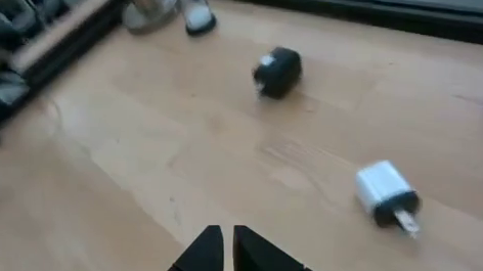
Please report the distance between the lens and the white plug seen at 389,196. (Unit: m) Approx. 0.211 meters
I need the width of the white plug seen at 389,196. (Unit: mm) Approx. 29 millimeters
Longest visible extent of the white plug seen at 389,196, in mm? Approx. 52 millimeters
